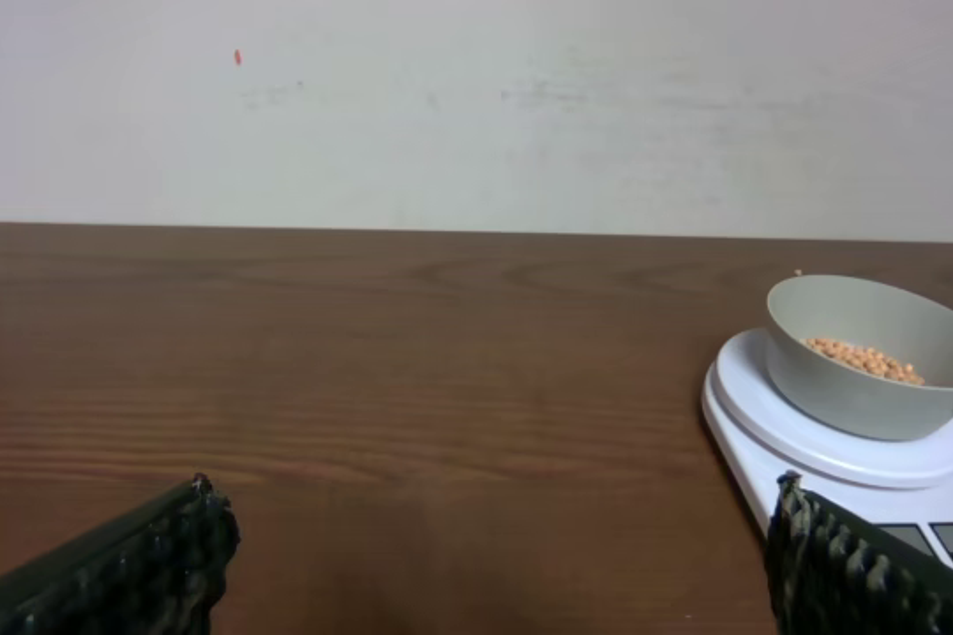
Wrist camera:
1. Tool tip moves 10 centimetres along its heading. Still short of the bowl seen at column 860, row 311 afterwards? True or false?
True
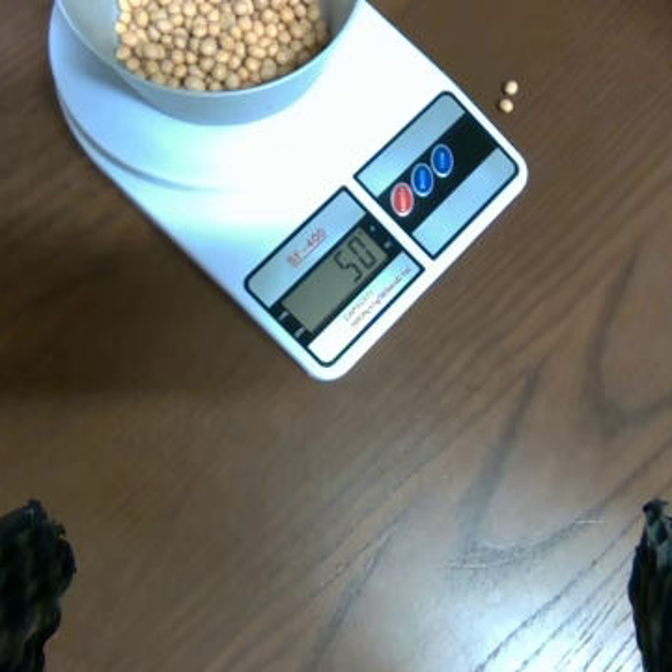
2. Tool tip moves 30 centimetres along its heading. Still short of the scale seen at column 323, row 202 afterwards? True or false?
False
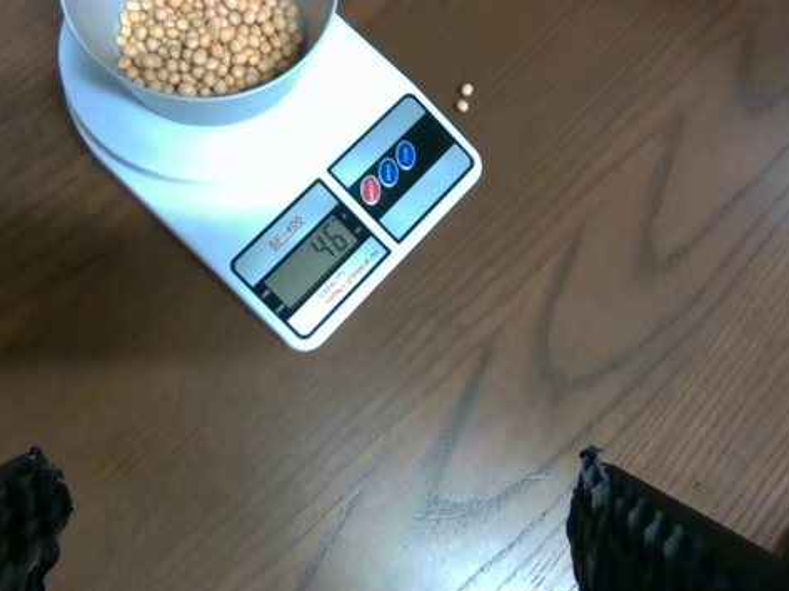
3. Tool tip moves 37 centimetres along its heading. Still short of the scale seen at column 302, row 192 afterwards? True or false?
False
